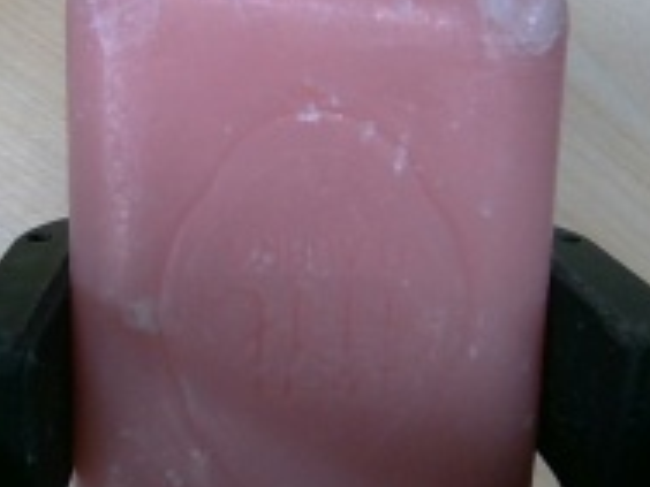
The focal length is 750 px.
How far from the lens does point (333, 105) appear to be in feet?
0.232

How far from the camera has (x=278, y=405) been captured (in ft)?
0.247

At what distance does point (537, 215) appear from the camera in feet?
0.256

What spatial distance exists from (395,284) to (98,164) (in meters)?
0.031

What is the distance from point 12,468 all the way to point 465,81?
56 mm

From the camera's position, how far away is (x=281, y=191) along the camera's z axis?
0.235ft

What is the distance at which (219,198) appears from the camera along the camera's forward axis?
0.234 feet

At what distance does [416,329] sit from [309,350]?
1.1cm

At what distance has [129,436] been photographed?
2.95 inches

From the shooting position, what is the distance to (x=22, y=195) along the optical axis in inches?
5.92

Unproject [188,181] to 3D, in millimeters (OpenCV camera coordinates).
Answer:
(-13, -6, 71)

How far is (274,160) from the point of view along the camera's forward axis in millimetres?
71

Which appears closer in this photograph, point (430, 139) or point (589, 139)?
point (430, 139)

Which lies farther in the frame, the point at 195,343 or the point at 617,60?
the point at 617,60

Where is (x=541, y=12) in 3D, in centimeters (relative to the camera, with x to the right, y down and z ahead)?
(2.0, -2.2, 7.2)

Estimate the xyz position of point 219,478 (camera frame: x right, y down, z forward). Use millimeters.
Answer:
(-11, 24, 76)

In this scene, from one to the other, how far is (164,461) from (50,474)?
11 mm

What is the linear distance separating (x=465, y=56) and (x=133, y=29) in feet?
0.102

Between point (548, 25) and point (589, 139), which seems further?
point (589, 139)

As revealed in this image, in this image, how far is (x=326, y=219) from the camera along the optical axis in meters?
0.073
